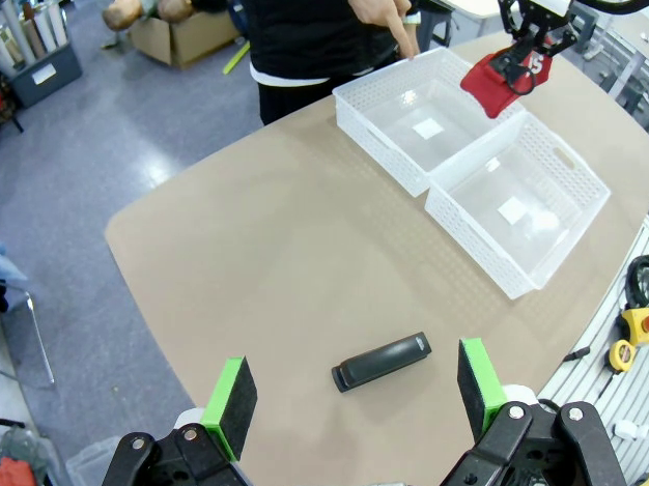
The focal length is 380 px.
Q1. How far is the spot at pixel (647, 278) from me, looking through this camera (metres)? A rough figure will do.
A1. roughly 0.65 metres

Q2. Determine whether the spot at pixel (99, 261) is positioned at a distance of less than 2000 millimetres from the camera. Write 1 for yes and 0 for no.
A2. 1

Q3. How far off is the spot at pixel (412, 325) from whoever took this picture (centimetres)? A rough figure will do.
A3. roughly 48 centimetres

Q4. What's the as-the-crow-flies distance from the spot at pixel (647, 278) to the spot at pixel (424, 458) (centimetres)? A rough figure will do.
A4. roughly 72 centimetres

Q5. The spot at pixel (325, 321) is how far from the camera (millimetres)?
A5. roughly 475 millimetres

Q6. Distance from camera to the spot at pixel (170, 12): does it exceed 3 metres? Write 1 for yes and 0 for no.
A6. 0

